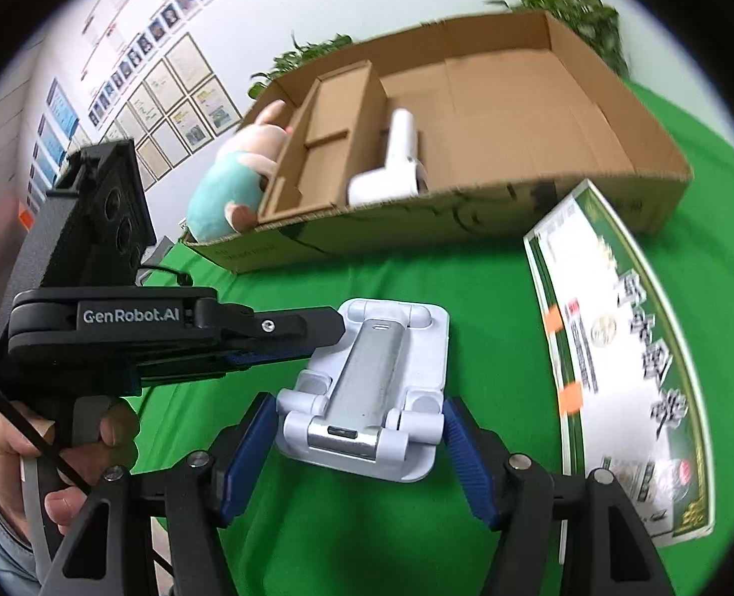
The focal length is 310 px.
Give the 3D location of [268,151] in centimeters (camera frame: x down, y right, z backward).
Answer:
(-15.2, -10.0, -28.1)

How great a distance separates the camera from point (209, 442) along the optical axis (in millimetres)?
194

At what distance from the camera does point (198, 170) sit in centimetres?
161.3

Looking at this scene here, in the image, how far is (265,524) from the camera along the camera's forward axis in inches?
5.37

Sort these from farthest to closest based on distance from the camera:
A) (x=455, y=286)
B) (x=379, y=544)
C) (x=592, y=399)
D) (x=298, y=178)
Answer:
1. (x=298, y=178)
2. (x=455, y=286)
3. (x=379, y=544)
4. (x=592, y=399)

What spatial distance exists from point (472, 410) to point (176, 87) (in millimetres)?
1939

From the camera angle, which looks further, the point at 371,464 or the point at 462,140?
the point at 462,140

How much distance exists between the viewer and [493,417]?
0.137m

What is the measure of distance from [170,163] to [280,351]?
2.140 meters

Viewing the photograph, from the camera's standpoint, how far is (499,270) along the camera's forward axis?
0.195 m

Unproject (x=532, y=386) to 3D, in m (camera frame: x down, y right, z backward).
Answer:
(0.044, 0.086, -0.138)

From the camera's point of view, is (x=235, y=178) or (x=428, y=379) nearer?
(x=428, y=379)

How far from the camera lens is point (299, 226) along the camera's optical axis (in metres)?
0.221

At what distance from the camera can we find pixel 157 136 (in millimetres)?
1432

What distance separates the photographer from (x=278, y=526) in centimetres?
13.3

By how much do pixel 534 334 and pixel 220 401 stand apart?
0.231m

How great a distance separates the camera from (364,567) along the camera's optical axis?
0.106m

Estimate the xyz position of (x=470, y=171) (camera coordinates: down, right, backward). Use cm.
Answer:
(-11.3, 9.2, -24.6)

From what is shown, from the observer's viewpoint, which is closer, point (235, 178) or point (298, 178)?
point (235, 178)

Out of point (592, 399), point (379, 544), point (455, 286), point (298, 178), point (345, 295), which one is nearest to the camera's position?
point (592, 399)

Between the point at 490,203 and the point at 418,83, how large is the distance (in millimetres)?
295

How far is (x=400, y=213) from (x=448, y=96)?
0.776 feet

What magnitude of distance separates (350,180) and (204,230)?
0.466 feet
